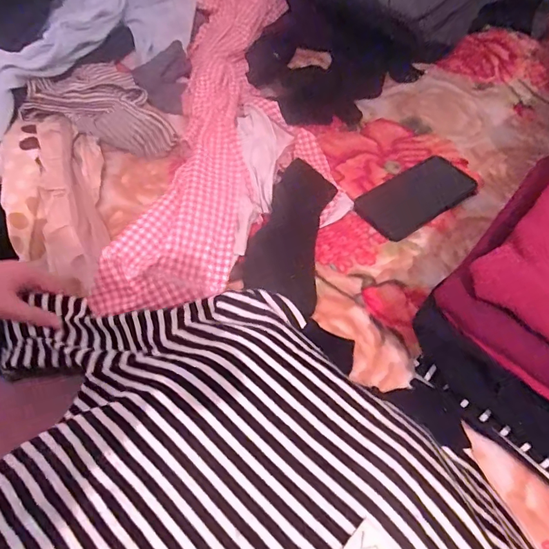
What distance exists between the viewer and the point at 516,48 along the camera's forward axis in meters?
0.815

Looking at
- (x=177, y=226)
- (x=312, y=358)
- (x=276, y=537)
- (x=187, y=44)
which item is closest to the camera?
(x=276, y=537)

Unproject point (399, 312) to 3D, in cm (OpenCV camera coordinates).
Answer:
(13.6, 4.2, 48.5)

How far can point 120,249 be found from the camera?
1.524ft

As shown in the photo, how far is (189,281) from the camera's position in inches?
19.11

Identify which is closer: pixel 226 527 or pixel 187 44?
pixel 226 527

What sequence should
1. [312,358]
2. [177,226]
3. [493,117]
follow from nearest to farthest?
1. [312,358]
2. [177,226]
3. [493,117]

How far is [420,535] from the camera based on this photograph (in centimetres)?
30.9

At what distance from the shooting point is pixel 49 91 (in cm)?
60.4

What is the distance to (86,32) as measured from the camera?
2.110 ft

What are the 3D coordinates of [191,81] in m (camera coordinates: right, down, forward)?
(-0.131, -0.306, 0.707)

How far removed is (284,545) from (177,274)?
0.909 feet

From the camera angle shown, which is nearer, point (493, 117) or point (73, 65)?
point (73, 65)

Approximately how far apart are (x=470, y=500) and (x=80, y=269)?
1.497ft

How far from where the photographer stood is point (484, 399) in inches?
15.11

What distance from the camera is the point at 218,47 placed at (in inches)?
29.74

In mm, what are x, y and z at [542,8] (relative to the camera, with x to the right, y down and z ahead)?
(490, -487, 815)

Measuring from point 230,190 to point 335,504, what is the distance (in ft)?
1.178

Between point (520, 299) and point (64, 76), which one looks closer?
point (520, 299)

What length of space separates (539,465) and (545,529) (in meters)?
0.056

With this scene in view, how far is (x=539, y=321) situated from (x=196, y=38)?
2.386ft

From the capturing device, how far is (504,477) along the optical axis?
0.394m

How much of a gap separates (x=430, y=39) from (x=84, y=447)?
2.440 feet
